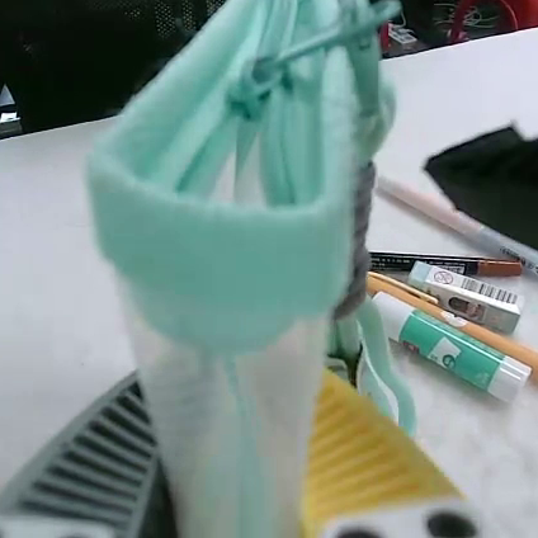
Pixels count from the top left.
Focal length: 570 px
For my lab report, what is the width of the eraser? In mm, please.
around 20 millimetres
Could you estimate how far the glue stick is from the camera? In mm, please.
around 274 millimetres
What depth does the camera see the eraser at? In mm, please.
around 299 millimetres
